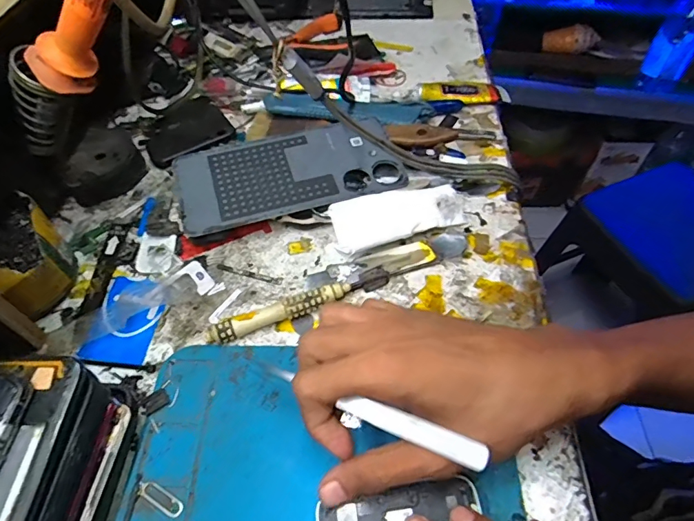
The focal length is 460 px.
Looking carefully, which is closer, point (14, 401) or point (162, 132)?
point (14, 401)

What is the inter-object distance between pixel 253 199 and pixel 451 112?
8.21 inches

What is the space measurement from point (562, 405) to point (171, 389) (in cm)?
20.7

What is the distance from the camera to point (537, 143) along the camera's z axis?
1.26 meters

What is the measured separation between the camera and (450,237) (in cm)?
32.4

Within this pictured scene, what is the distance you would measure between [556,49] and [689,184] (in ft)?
1.60

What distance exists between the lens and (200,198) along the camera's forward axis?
32.7 cm

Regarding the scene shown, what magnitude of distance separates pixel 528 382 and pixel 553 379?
0.038 ft

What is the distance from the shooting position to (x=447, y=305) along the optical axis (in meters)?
0.29

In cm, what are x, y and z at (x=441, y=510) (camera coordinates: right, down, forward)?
(4.5, 11.9, 21.7)

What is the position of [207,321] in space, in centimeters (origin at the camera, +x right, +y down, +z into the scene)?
(-9.0, 3.9, 29.5)

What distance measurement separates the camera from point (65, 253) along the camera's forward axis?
0.30 metres

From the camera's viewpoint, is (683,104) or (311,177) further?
(683,104)

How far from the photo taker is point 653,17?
41.95 inches

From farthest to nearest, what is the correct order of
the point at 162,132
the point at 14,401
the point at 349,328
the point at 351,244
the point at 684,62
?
the point at 684,62, the point at 162,132, the point at 351,244, the point at 349,328, the point at 14,401

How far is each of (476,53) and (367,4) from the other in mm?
158

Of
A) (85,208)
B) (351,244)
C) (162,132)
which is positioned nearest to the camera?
(351,244)

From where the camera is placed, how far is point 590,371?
0.20 m

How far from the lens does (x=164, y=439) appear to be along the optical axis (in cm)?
24.9

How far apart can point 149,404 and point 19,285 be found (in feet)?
0.35

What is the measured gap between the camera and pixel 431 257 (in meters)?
0.32

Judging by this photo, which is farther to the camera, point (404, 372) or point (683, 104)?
point (683, 104)

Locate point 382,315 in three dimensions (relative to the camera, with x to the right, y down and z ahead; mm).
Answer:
(19, 29, 242)
